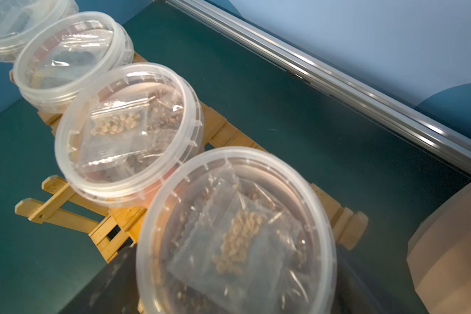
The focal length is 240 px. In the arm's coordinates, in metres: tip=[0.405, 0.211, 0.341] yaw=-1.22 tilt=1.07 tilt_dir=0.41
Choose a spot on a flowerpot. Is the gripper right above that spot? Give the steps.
Flowerpot: pixel (458, 287)
Spot straight below the gripper: (252, 290)
Error right in the picture ≈ 0.211 m
Error up in the picture ≈ 0.001 m
Picture right, in the arm's axes = (cos(yaw), sin(yaw)) = (cos(-1.22), sin(-1.22)) = (0.344, -0.939)
Picture up, in the arm's axes = (-sin(yaw), cos(yaw)) = (0.939, 0.344)
Move = error right × picture right + error up × picture up = 0.211 × (0.344, -0.939) + 0.001 × (0.939, 0.344) = (0.074, -0.198) m
Target = tip + move = (0.405, 0.211) + (0.074, -0.198) = (0.479, 0.013) m
Distance to move = √(0.074² + (-0.198)²) = 0.211 m
Lined up (within 0.02 m)? 0.211 ≥ 0.02, so no
